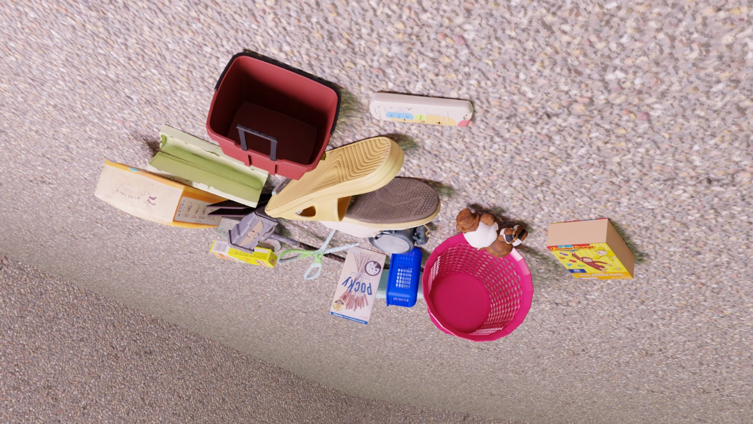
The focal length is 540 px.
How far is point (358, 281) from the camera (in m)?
1.10
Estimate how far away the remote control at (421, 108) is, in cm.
65.5
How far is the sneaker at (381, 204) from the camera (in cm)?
86.8
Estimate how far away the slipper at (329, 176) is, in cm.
80.2
